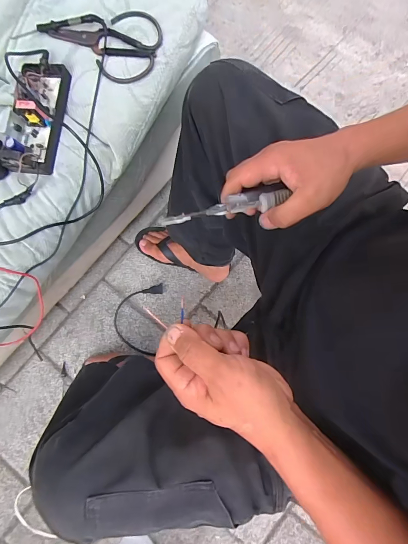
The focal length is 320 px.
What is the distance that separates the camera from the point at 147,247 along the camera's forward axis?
2.711ft

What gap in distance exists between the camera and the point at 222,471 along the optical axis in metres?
0.334

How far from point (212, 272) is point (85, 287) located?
346 mm

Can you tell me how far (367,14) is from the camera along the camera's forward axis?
1054mm

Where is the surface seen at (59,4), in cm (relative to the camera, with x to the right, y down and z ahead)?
(-22.8, -42.1, 51.1)

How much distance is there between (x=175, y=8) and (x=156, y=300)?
2.002ft

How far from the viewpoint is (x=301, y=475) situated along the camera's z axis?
25.3 cm

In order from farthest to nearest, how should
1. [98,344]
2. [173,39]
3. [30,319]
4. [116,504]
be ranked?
[98,344] → [30,319] → [173,39] → [116,504]

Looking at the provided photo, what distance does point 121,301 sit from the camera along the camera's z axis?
2.813 ft

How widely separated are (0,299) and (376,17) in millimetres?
1358

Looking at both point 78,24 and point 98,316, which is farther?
point 98,316

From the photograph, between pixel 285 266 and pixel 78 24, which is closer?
pixel 285 266

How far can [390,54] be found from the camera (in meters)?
1.044

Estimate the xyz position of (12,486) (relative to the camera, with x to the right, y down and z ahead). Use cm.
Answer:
(-47.0, 52.6, 75.9)

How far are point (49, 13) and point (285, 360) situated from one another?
635 millimetres

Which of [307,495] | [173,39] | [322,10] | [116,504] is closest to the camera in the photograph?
[307,495]

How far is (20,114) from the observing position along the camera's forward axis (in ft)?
1.601

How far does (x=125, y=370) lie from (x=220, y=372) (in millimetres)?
247

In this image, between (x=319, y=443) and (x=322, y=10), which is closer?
(x=319, y=443)

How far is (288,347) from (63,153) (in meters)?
0.446

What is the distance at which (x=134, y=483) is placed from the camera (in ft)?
1.045

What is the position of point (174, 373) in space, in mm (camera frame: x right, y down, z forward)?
(-27, 93, 288)

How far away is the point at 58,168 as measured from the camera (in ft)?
1.655
